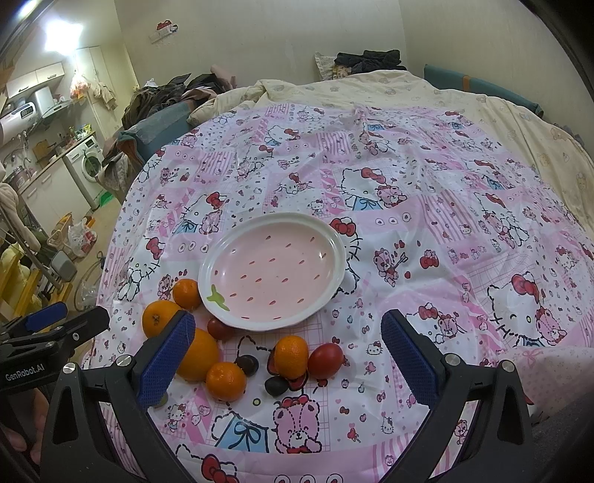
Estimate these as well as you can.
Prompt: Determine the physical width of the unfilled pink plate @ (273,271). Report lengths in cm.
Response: 19.8 cm.

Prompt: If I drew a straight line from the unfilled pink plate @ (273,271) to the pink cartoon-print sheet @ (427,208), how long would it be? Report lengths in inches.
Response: 10.4 in.

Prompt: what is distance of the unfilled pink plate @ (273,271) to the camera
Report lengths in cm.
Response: 32.2 cm.

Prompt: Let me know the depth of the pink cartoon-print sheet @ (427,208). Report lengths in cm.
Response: 31.6 cm.

